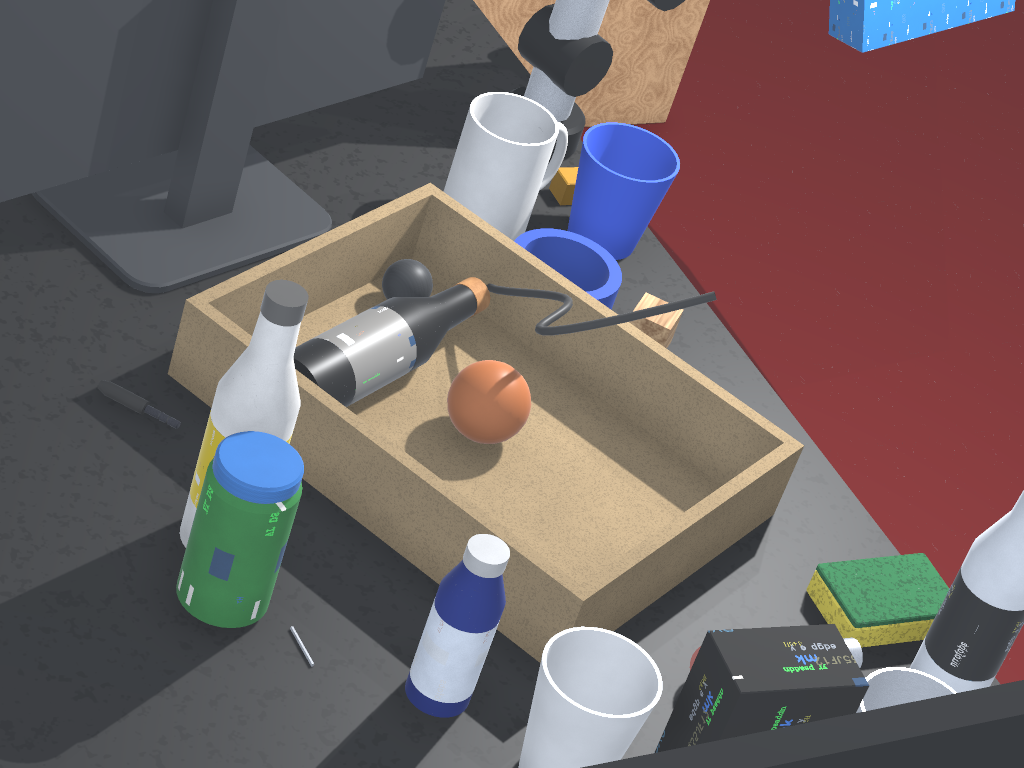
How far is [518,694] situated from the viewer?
1920 mm

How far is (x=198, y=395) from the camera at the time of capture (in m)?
2.079

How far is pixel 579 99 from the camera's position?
3852mm

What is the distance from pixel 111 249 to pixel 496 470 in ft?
1.212

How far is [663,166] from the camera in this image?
2.375 meters

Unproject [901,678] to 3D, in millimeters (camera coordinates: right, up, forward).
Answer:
(281, -213, 1927)

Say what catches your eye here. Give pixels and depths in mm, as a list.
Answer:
- sponge (879, 597): 2068 mm
- jar (240, 529): 1827 mm

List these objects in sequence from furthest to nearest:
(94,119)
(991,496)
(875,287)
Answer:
1. (875,287)
2. (991,496)
3. (94,119)

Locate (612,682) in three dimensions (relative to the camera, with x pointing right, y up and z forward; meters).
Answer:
(0.070, -0.207, 1.851)

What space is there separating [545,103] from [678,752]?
1328mm

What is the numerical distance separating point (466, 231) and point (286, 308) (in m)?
0.447

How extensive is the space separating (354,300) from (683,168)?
1719mm

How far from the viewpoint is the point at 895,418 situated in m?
3.544

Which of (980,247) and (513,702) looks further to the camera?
(980,247)

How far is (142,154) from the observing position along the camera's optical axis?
2.173 meters

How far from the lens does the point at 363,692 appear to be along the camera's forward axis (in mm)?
1880

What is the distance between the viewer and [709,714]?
1792 millimetres

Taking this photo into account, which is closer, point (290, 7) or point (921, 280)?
point (290, 7)
